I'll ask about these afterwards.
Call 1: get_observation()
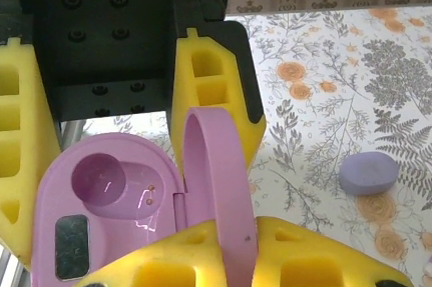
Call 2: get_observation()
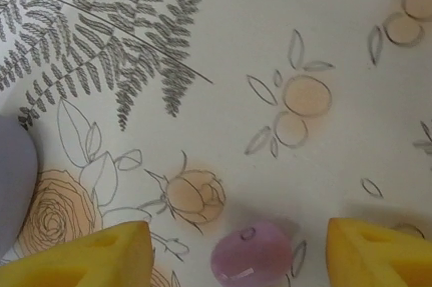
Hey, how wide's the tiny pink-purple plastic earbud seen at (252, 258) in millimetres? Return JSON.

{"value_mm": 20}

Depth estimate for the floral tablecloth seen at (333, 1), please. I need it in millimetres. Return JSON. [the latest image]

{"value_mm": 104}

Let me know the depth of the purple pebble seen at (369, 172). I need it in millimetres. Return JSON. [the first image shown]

{"value_mm": 396}

